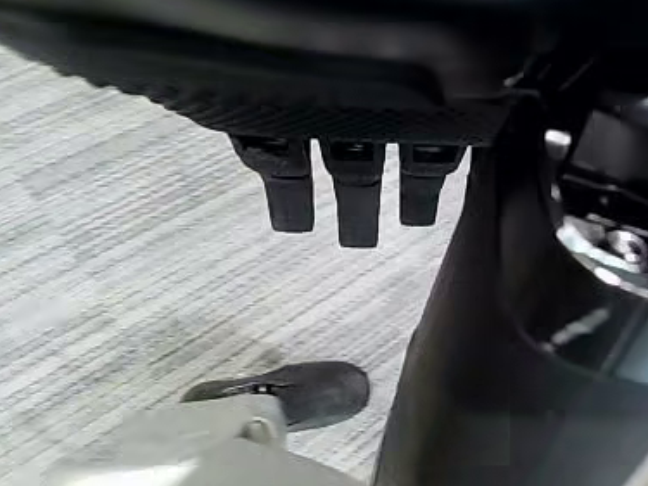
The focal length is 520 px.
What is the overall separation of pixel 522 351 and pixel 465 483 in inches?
1.17

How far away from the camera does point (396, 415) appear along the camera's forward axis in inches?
3.98

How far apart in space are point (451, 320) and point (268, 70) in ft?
0.148

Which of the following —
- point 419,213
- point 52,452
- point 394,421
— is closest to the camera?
point 394,421

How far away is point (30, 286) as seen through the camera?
60.9 cm

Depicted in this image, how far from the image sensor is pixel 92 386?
1.993 feet

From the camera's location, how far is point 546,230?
0.063m

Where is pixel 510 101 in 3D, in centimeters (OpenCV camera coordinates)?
(2.6, -2.0, 6.9)

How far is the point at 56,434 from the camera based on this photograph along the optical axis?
60.0cm

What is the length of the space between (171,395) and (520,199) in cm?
60.4

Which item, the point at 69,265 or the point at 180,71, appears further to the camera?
the point at 69,265

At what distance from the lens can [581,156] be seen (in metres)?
0.067

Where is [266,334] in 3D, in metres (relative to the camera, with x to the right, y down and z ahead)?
(-0.063, 0.106, 0.634)

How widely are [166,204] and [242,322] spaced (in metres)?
0.157

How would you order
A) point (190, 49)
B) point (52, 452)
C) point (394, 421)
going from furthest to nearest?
point (52, 452)
point (394, 421)
point (190, 49)

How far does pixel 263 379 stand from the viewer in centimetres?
54.3

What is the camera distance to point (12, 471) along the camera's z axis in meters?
0.592

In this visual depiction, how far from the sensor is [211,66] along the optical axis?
0.219 ft

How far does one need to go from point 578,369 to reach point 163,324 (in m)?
0.597

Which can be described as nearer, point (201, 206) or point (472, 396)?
point (472, 396)

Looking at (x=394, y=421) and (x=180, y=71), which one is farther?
(x=394, y=421)

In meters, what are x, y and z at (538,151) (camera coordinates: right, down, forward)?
(0.029, -0.012, 0.067)

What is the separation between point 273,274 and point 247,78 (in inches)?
22.65
